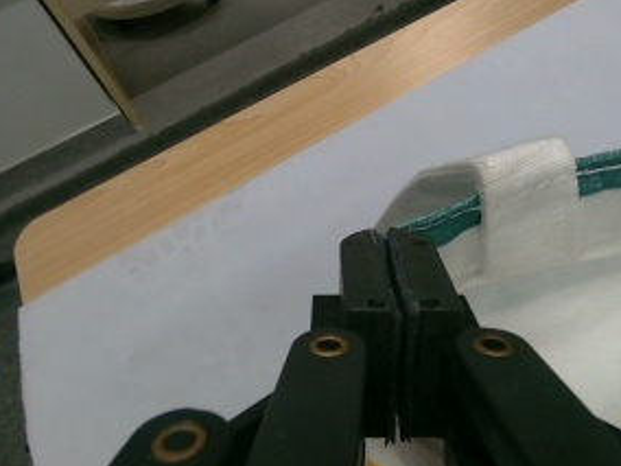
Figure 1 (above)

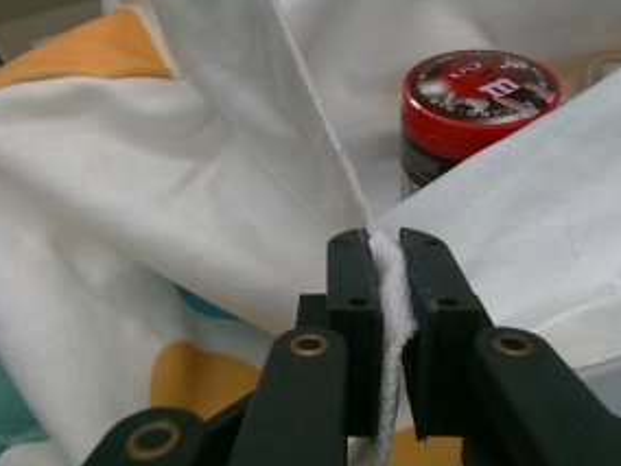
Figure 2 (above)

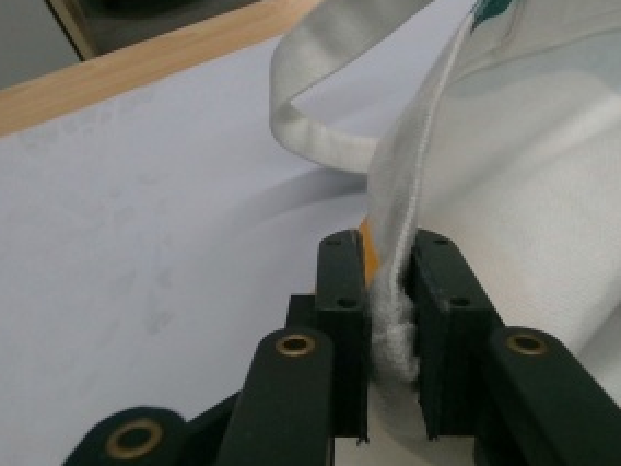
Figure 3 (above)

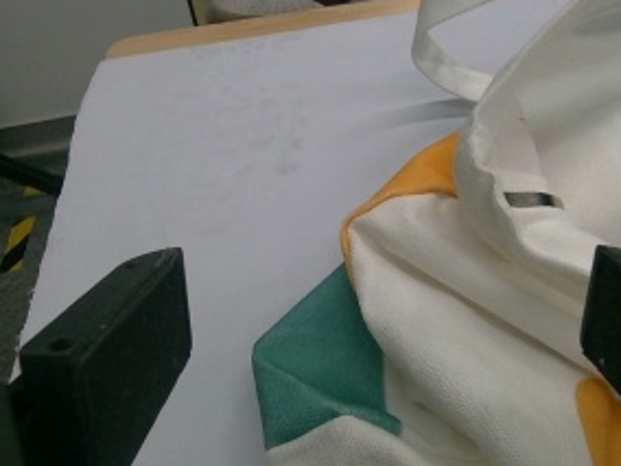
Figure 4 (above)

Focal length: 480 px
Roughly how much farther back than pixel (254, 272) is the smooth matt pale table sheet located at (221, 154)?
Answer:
6.5 cm
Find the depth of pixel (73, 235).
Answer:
23.6 cm
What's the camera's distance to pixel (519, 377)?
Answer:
12.4 cm
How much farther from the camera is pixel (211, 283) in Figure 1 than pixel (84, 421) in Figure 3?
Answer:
9.6 cm
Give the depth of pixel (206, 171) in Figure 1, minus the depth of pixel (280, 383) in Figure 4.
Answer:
22.4 cm
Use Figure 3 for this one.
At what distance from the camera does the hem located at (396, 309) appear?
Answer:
9.2 cm
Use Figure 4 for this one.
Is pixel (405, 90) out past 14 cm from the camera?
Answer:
yes
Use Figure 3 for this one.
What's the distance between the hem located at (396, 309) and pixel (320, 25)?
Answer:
14.9 cm
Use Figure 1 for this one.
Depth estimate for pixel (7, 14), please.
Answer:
105.3 cm
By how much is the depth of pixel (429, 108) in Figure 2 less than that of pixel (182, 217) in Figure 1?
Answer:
13.7 cm
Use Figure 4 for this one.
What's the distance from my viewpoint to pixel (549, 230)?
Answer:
15.2 cm
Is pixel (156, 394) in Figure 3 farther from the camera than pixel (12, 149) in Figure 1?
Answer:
no
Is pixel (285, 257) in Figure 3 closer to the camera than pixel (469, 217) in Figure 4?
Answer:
no
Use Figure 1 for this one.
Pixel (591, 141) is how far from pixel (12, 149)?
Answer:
133.7 cm
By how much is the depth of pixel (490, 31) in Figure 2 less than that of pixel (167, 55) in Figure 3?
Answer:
14.3 cm
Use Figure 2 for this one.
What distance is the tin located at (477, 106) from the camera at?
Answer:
18.1 cm
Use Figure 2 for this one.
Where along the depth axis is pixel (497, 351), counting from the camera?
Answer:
6.7 cm
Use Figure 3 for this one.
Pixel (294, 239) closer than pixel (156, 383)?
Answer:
no
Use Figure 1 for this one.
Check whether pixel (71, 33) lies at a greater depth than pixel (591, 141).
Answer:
yes
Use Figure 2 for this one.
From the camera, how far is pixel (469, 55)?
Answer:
20.9 cm
